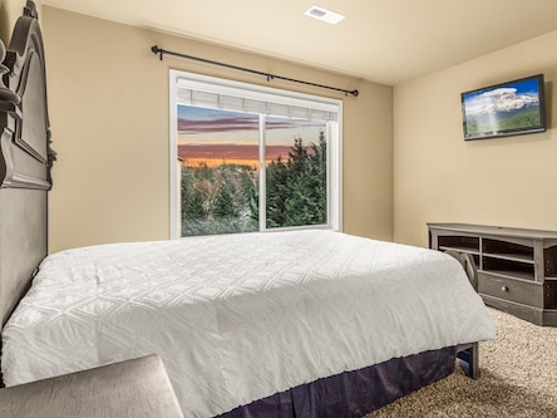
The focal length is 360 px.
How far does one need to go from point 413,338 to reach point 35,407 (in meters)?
1.36

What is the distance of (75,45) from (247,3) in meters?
1.43

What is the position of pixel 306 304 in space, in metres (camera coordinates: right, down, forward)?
(0.12, 0.37, 1.39)

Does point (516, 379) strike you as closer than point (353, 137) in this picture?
Yes

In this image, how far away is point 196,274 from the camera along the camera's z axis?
62.7 inches

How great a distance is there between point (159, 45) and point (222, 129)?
0.94m

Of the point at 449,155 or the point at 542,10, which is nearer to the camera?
the point at 542,10

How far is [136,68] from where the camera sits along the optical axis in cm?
325

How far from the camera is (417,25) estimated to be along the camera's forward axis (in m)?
2.95

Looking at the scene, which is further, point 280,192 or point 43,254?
point 280,192

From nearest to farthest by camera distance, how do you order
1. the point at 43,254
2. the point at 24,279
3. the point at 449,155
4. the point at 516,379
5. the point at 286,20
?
the point at 24,279, the point at 516,379, the point at 43,254, the point at 286,20, the point at 449,155

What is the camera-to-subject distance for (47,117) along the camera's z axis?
2.28m

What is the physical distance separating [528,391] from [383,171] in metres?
3.23

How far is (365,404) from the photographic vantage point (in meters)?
1.61

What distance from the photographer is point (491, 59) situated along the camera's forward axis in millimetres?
3455

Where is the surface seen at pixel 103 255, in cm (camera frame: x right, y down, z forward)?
(-95, 26, 211)

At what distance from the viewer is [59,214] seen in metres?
3.03

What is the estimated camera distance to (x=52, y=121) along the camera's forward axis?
3.01 meters

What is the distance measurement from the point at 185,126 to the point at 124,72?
2.28ft

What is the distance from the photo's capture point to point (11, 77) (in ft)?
4.10

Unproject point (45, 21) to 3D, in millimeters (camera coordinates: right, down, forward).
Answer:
(-1760, -1438, 2984)

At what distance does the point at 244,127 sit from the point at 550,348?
335 cm

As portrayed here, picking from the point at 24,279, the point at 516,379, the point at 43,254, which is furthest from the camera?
the point at 43,254
